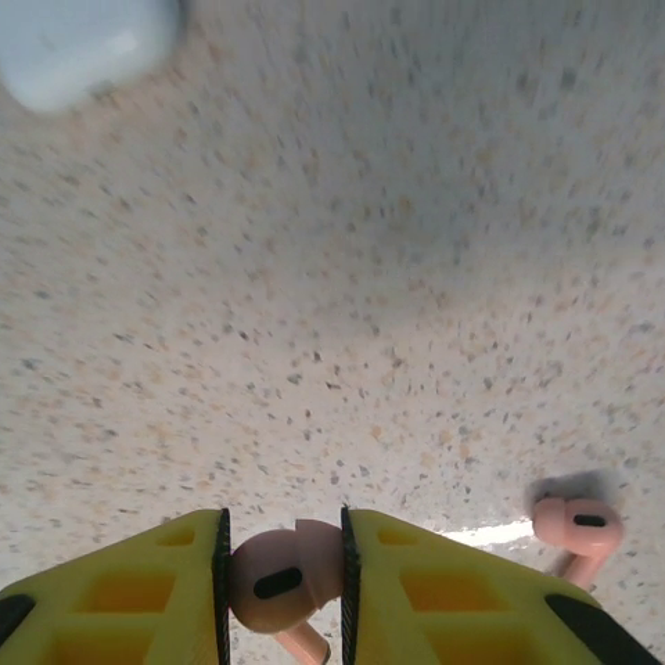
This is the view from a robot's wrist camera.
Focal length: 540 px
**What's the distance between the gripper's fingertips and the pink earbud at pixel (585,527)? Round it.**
About 10 cm.

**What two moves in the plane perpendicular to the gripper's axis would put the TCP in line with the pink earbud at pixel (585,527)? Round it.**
8 cm right and 4 cm down.

